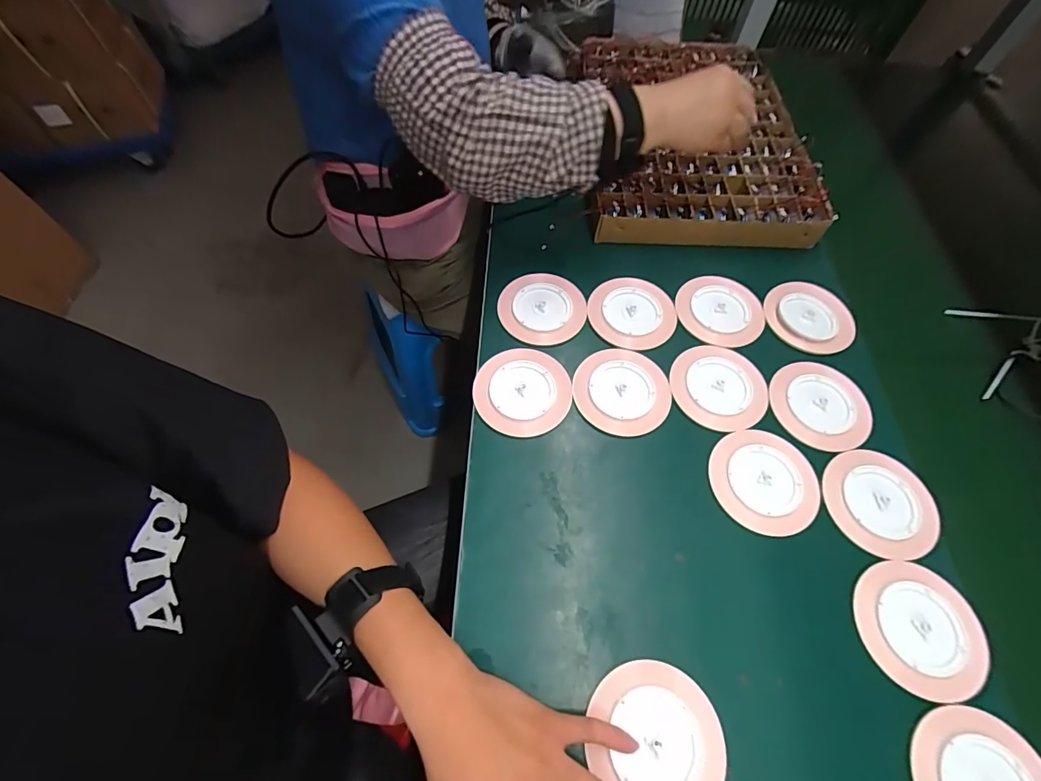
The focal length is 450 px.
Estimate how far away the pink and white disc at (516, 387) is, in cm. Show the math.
Edges: (472, 392), (572, 392)
Actual size ~ 10.4 cm
Size in the image = 572 - 472 = 100 px
Distance from the camera = focal length * actual size / size in the image = 450 * 10.4 / 100 = 46.8 cm
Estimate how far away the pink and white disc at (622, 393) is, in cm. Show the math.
Edges: (572, 392), (670, 392)
Actual size ~ 10.4 cm
Size in the image = 670 - 572 = 98 px
Distance from the camera = focal length * actual size / size in the image = 450 * 10.4 / 98 = 47.8 cm
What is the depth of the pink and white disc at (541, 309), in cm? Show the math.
Edges: (496, 308), (587, 308)
Actual size ~ 10.5 cm
Size in the image = 587 - 496 = 91 px
Distance from the camera = focal length * actual size / size in the image = 450 * 10.5 / 91 = 51.9 cm
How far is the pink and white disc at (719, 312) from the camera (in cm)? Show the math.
Edges: (676, 311), (763, 311)
Actual size ~ 10.1 cm
Size in the image = 763 - 676 = 87 px
Distance from the camera = focal length * actual size / size in the image = 450 * 10.1 / 87 = 52.2 cm
